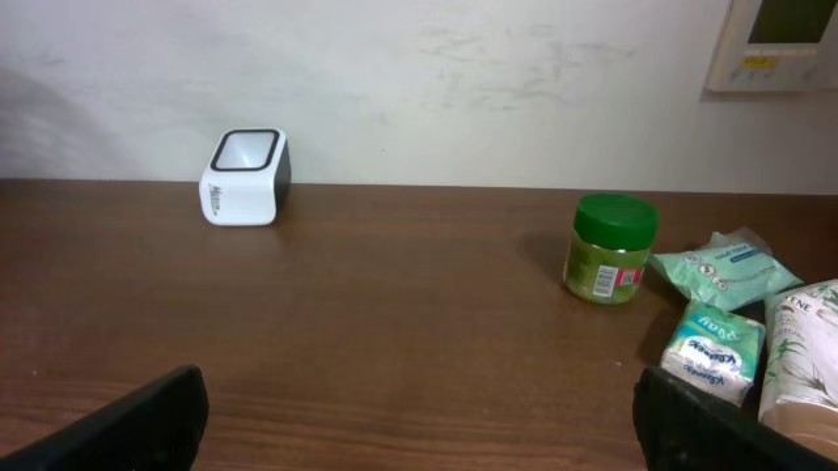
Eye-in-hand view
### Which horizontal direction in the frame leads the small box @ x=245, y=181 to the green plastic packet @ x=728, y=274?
right

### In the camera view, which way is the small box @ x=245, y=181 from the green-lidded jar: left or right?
left

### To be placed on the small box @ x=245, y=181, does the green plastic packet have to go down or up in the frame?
up

